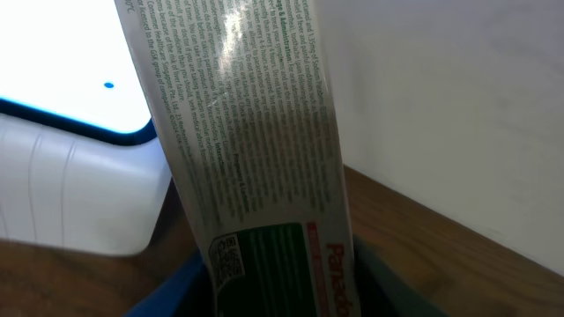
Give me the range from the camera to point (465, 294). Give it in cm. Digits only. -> 24.0
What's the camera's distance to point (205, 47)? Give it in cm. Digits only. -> 6.7
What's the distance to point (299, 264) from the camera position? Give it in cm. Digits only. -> 7.8
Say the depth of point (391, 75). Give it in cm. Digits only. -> 18.6
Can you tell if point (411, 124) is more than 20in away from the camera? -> no
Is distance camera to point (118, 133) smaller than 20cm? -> yes
